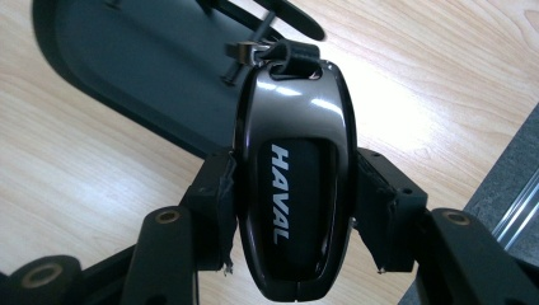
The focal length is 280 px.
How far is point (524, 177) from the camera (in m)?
1.003
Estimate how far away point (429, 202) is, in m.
0.324
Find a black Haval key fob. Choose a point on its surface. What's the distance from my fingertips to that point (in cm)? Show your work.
Where the fingertips would meet: pixel (290, 168), depth ≈ 11.2 cm
Black Haval key fob: pixel (294, 136), depth ≈ 8.7 cm
Ahead = object depth - fingertip depth = 8.7 - 11.2 = -2.5 cm
Right of the fingertips ≈ -0.1 cm
Down from the fingertips ≈ -1.1 cm
Straight-line distance = √(ahead² + right² + down²) = √((-2.5)² + (-0.1)² + (-1.1)²) = 2.7 cm
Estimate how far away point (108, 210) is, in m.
0.332
